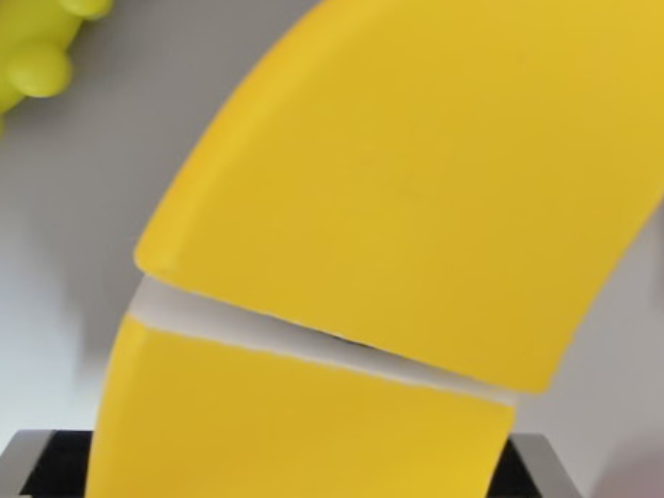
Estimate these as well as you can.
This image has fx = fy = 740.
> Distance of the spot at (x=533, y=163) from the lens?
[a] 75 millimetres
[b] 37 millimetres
[a]
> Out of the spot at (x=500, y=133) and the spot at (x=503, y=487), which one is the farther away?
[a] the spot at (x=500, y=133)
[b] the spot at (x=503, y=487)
[b]
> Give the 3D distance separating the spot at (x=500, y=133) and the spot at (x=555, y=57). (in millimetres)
9 millimetres
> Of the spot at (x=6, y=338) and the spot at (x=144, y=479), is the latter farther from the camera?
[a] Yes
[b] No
[b]
